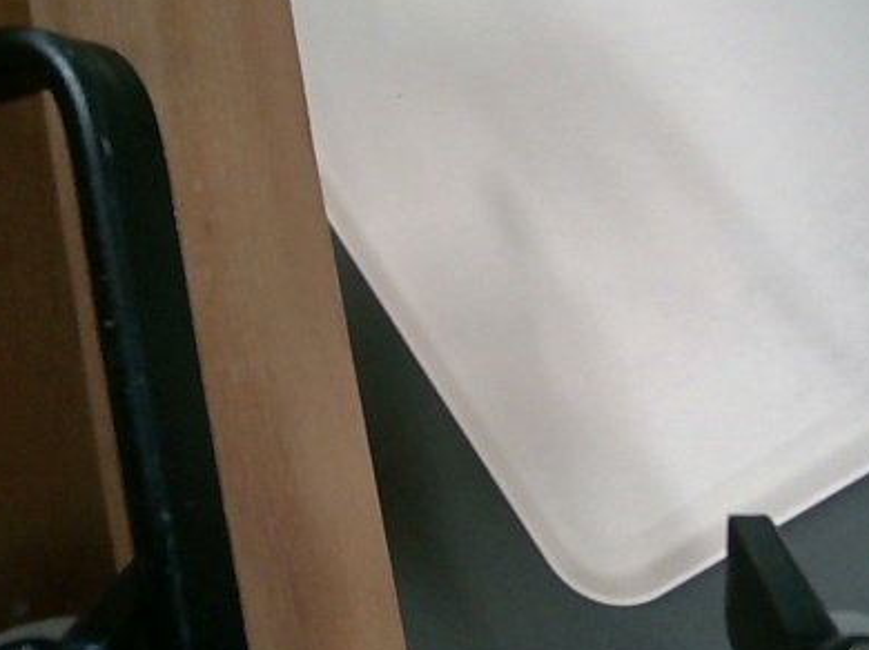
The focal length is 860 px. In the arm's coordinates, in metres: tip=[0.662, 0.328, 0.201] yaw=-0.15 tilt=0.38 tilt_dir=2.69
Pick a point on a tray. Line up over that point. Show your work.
Tray: at (714, 197)
Spot straight below the gripper: (684, 353)
Error right in the picture ~ 0.012 m
Error up in the picture ~ 0.065 m
Picture right, in the arm's axes = (cos(yaw), sin(yaw)) = (cos(-0.15), sin(-0.15)) = (0.989, -0.149)
Picture up, in the arm's axes = (-sin(yaw), cos(yaw)) = (0.149, 0.989)
Move = error right * picture right + error up * picture up = 0.012 * (0.989, -0.149) + 0.065 * (0.149, 0.989) = (0.022, 0.062) m
Goal = tip + move = (0.662, 0.328) + (0.022, 0.062) = (0.684, 0.390) m
Distance to move = sqrt(0.022**2 + 0.062**2) = 0.066 m
Already lined up (within 0.02 m)? 0.066 >= 0.02, so no
